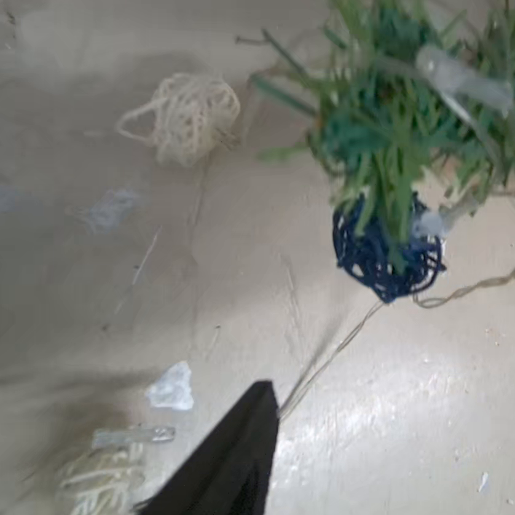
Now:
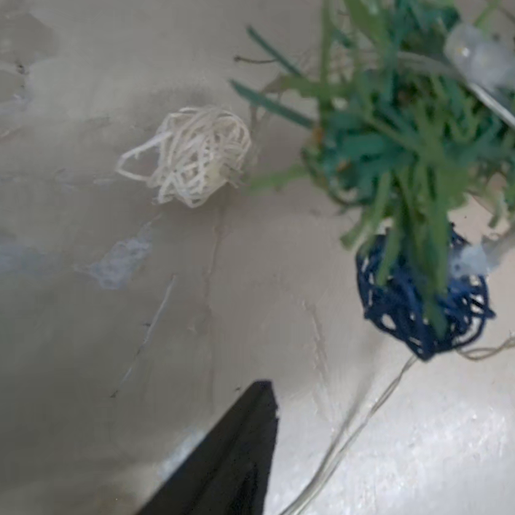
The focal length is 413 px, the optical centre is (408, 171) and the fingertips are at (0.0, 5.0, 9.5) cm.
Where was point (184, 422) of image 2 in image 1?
[169, 352]
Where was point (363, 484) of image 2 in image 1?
[326, 412]
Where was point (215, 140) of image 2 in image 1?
[208, 106]
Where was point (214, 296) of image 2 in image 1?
[197, 244]
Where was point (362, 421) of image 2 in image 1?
[327, 359]
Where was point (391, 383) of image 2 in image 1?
[354, 327]
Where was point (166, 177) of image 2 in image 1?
[164, 139]
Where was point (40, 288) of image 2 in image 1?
[34, 228]
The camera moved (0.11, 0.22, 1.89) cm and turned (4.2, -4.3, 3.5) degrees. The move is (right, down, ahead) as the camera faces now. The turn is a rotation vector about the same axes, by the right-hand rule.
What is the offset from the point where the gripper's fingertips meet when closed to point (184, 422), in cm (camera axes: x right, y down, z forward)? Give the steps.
Same point in image 1: (169, 352)
Lens distortion: small
Without the rotation = (169, 352) rotated by (-4.2, 4.3, -3.5) degrees = (213, 395)
Disparity in x = 213 - 184 = 29 px
Pixels from centre = 213 - 408 = -195 px
Depth = (focal length × move right - pixels from centre × move ahead) / disparity = (413 × 0.11 - (-195) × 1.89) / 29 = (45.43 - (-368.55)) / 29 = 413.98 / 29 = 14.3 cm
Right of the camera ≈ -7.7 cm
Down from the camera ≈ 8.2 cm
Offset = (right, down, depth) - fingertips = (-7.7, 8.2, 14.3) - (0.0, 5.0, 9.5) = (-7.7, 3.2, 4.8) cm
Between the fingers? no
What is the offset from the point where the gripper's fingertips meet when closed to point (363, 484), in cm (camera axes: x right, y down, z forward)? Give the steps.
Same point in image 1: (326, 412)
Lens distortion: small
Without the rotation = (326, 412) rotated by (-4.2, 4.3, -3.5) degrees = (371, 455)
Disparity in y = 455 - 484 = -29 px
Pixels from centre = 455 - 171 = 284 px
Depth = (focal length × move down - pixels from centre × move ahead) / disparity = (413 × 0.22 - 284 × 1.89) / (-29) = (90.86 - 536.76) / (-29) = -445.9 / (-29) = 15.4 cm
Right of the camera ≈ -1.7 cm
Down from the camera ≈ 11.0 cm
Offset = (right, down, depth) - fingertips = (-1.7, 11.0, 15.4) - (0.0, 5.0, 9.5) = (-1.7, 6.0, 5.9) cm
Between the fingers? no
